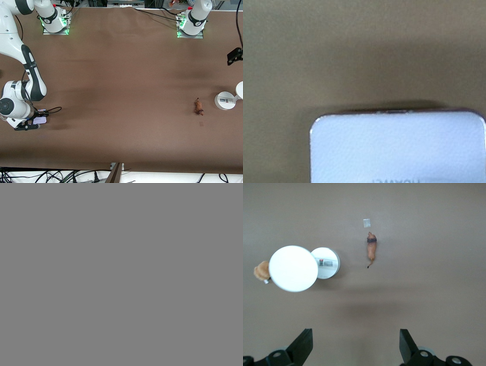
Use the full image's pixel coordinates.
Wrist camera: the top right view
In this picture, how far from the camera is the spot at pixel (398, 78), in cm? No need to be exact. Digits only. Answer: 16
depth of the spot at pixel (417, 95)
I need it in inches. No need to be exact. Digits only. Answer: 6
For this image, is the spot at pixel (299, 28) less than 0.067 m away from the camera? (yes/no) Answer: no
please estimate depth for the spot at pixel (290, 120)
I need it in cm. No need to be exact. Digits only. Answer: 16
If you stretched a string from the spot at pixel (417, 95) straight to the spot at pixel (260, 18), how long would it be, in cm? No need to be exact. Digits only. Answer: 8
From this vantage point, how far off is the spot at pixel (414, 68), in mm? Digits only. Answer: 154
